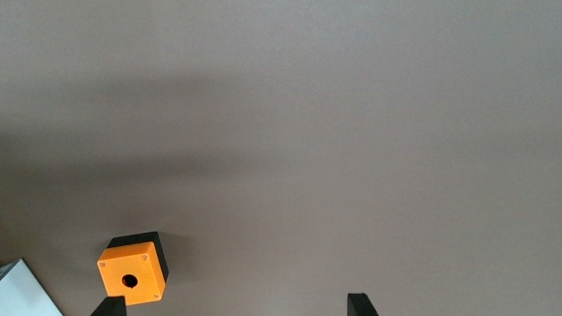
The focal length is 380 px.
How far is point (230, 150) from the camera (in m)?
0.533
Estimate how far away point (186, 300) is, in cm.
61.1
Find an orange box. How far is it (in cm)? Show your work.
Location: (131, 264)
Edges: (127, 235), (138, 302)
Span in pixels = √((138 - 127)² + (302 - 235)²) = 68 px
Physical span ≈ 9.8 cm
Depth = focal length · physical span / span in pixels = 380 · 9.8 / 68 = 54.8 cm
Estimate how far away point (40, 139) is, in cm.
51.4
